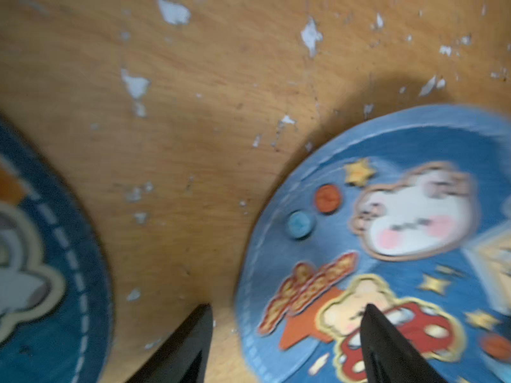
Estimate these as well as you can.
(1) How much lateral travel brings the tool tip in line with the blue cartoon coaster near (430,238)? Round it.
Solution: 8 cm right, approximately.
